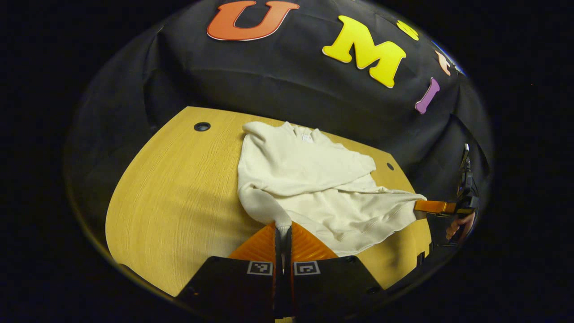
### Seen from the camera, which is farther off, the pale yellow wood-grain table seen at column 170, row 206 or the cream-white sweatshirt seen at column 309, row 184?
The cream-white sweatshirt.

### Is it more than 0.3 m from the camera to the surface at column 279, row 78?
Yep.

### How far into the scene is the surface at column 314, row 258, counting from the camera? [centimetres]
Approximately 7.8 cm.

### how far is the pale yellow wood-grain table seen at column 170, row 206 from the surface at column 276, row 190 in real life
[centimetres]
Approximately 21.1 cm.

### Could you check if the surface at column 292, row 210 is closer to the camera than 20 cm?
Nope.

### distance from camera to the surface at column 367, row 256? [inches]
Approximately 8.3 in.

